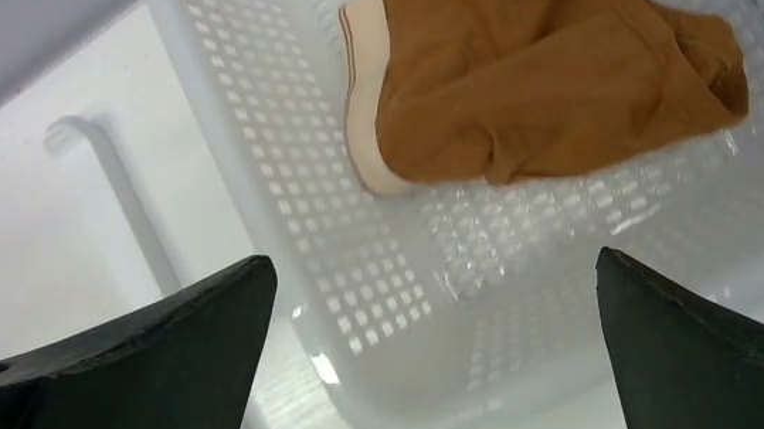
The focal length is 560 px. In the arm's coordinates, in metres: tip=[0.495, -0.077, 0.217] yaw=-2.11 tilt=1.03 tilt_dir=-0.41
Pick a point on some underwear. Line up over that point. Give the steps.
Underwear: pixel (542, 63)
Where the gripper would land: (512, 271)
Error right in the picture ≈ 0.024 m
Error up in the picture ≈ 0.102 m
Picture right, in the arm's axes = (cos(yaw), sin(yaw)) = (cos(-2.11), sin(-2.11)) = (-0.513, -0.858)
Picture up, in the arm's axes = (-sin(yaw), cos(yaw)) = (0.858, -0.513)
Move = error right * picture right + error up * picture up = 0.024 * (-0.513, -0.858) + 0.102 * (0.858, -0.513) = (0.075, -0.073) m
Goal = tip + move = (0.495, -0.077) + (0.075, -0.073) = (0.570, -0.150) m
Distance to move = sqrt(0.075^2 + (-0.073)^2) = 0.105 m
Lined up to begin with (within 0.02 m)? 0.105 >= 0.02, so no
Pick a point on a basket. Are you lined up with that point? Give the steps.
Basket: pixel (210, 91)
Where the gripper would land: (512, 271)
Error right in the picture ≈ -0.130 m
Error up in the picture ≈ 0.084 m
Picture right, in the arm's axes = (cos(yaw), sin(yaw)) = (cos(-2.11), sin(-2.11)) = (-0.513, -0.858)
Picture up, in the arm's axes = (-sin(yaw), cos(yaw)) = (0.858, -0.513)
Move = error right * picture right + error up * picture up = -0.130 * (-0.513, -0.858) + 0.084 * (0.858, -0.513) = (0.139, 0.068) m
Goal = tip + move = (0.495, -0.077) + (0.139, 0.068) = (0.634, -0.009) m
Distance to move = sqrt(0.139^2 + 0.068^2) = 0.155 m
Lined up (within 0.02 m)? 0.155 >= 0.02, so no
